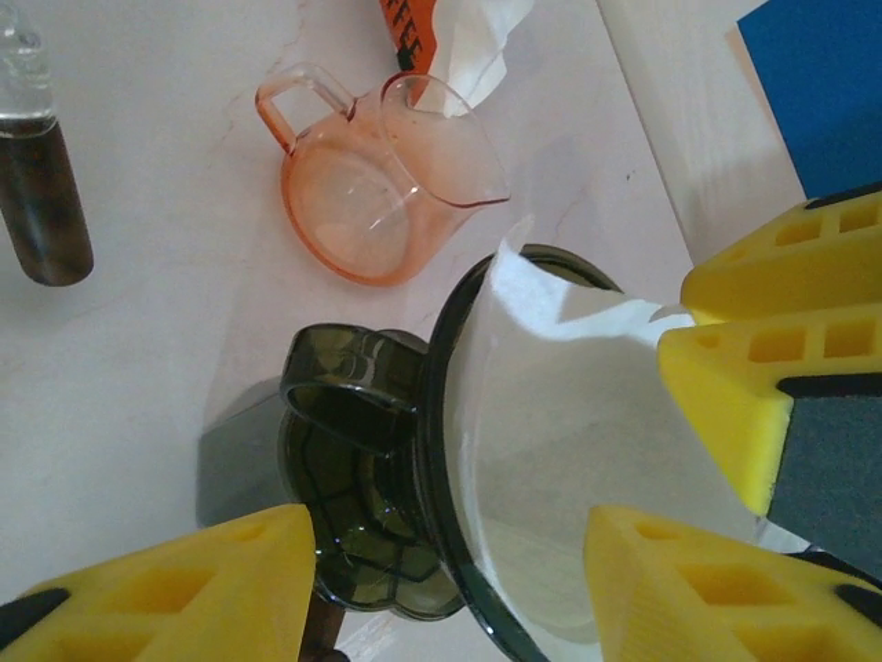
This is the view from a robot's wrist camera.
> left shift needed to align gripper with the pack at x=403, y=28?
yes
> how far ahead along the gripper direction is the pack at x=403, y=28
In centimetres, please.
Around 37.6cm forward.
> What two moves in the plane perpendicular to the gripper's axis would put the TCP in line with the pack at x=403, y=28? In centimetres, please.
Go 3.2cm left and 10.0cm up.
